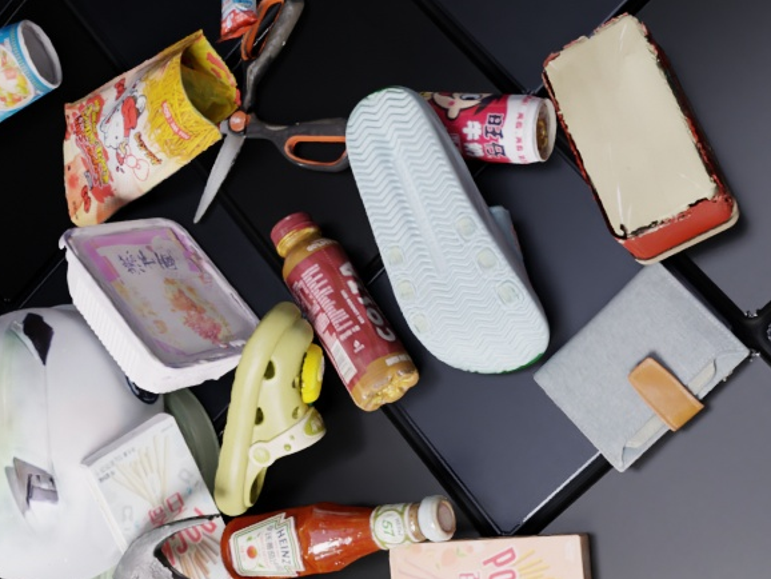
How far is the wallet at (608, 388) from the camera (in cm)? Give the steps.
Edge pixels: (576, 427), (704, 304)
Actual span parallel to the image plane: about 13.1 cm
Apparent span = sqrt((704 - 576)^2 + (427 - 304)^2) = 178 px
Focal length: about 1220 px
Distance = focal length * actual span / apparent span = 1220 * 13.1 / 178 = 89.8 cm
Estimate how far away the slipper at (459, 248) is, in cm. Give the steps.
Edge pixels: (378, 90), (501, 374)
Actual span parallel to the image plane: about 24.5 cm
Apparent span = sqrt((501 - 378)^2 + (374 - 90)^2) = 309 px
Distance = focal length * actual span / apparent span = 1220 * 24.5 / 309 = 96.7 cm
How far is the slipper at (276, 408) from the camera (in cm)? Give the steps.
Edge pixels: (284, 302), (241, 514)
Actual span parallel to the image plane: about 17.9 cm
Apparent span = sqrt((284 - 241)^2 + (514 - 302)^2) = 216 px
Distance = focal length * actual span / apparent span = 1220 * 17.9 / 216 = 101.1 cm
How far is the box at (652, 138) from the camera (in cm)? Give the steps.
Edge pixels: (584, 36), (690, 248)
Actual span parallel to the image plane: about 17.3 cm
Apparent span = sqrt((690 - 584)^2 + (248 - 36)^2) = 237 px
Distance = focal length * actual span / apparent span = 1220 * 17.3 / 237 = 89.1 cm
